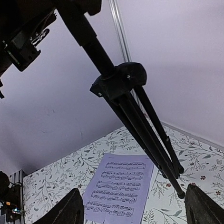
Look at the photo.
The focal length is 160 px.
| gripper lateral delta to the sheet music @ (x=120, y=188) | left by 4 centimetres |
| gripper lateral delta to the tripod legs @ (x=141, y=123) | right by 1 centimetre |
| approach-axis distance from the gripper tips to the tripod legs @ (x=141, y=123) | 11 centimetres |
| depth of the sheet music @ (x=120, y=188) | 48 centimetres |
